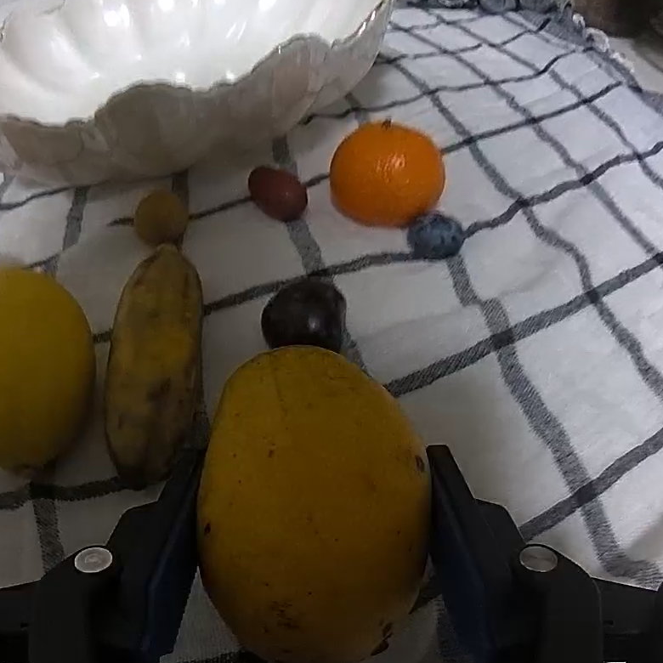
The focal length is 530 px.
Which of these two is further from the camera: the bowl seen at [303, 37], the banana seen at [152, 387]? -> Looks like the bowl.
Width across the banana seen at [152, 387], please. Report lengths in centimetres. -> My estimate is 2.8 centimetres.
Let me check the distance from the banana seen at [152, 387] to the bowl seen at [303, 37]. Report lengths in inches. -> It's about 5.5 inches.
